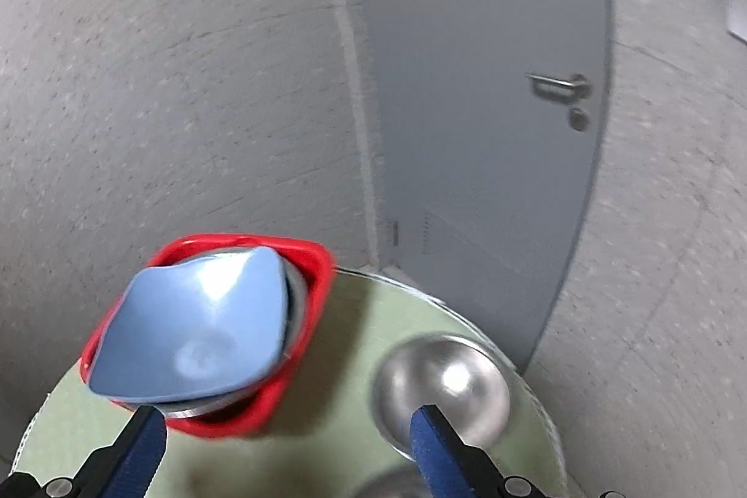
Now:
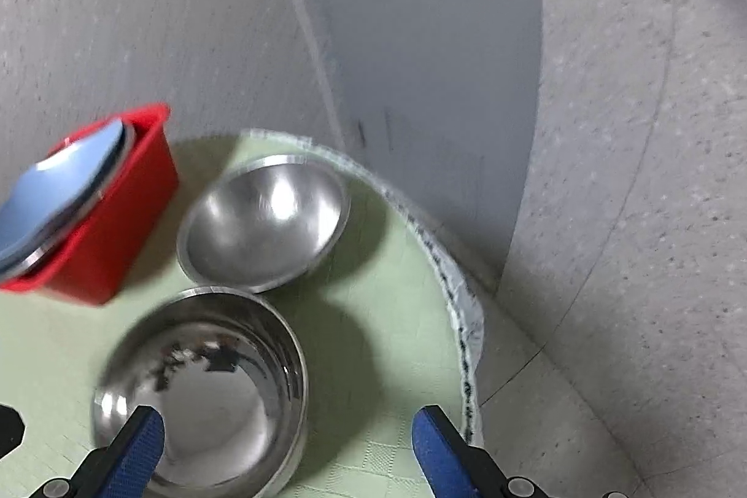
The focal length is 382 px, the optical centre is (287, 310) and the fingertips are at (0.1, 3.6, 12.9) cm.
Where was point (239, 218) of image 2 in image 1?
[413, 387]
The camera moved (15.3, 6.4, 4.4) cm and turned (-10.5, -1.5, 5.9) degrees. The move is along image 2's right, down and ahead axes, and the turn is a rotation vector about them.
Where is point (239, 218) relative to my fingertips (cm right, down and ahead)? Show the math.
Match in image 1: (413, 387)
Lens distortion: small
With the camera's turn undone = (413, 387) rotated by (10.5, 1.5, -5.9) degrees = (426, 303)
Disparity in x = 426 − 239 = 187 px
Pixels from centre = 426 − 287 = 139 px
Depth = (focal length × move right − pixels from centre × move ahead) ÷ disparity = (382 × 15.3 − 139 × 4.4) ÷ 187 = (5844.6 − 611.6) ÷ 187 = 5233 ÷ 187 = 28.0 cm
Right of the camera ≈ -3.6 cm
Down from the camera ≈ -6.9 cm
From the fingertips = (right, down, depth) − fingertips = (-3.6, -6.9, 28.0) − (0.1, 3.6, 12.9) = (-3.7, -10.5, 15.1) cm
Would the fingertips close on that exact spot? no
